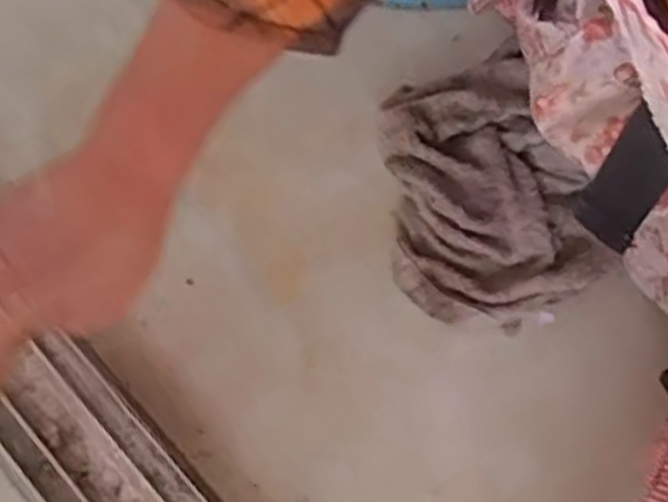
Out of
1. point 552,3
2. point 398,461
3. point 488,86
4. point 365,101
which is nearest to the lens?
point 552,3

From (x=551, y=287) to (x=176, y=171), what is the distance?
26.1 centimetres

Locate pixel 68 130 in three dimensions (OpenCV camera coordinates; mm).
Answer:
(-186, -84, 637)

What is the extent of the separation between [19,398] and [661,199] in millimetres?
394

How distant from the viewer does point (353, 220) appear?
24.00 inches

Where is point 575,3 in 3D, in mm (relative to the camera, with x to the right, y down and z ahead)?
(107, -108, 384)

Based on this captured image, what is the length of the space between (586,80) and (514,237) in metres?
0.187

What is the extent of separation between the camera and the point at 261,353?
0.571 metres

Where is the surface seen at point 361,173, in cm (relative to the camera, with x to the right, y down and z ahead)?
(2.0, -5.5, 62.5)

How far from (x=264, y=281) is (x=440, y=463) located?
0.545 ft

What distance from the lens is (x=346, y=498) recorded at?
20.97 inches

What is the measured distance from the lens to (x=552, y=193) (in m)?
0.596

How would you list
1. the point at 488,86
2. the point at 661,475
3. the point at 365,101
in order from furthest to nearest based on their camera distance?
1. the point at 365,101
2. the point at 488,86
3. the point at 661,475

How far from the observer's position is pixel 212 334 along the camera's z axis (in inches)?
22.51

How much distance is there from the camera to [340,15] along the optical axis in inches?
16.07

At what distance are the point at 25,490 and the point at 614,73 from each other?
0.401 m

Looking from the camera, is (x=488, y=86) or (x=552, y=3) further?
(x=488, y=86)

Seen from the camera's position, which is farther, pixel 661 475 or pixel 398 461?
pixel 398 461

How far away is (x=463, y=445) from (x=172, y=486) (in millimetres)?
182

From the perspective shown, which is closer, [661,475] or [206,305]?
[661,475]

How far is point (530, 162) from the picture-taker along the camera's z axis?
23.60 inches

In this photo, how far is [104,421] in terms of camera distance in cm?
53.8

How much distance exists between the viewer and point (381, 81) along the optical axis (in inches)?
26.87
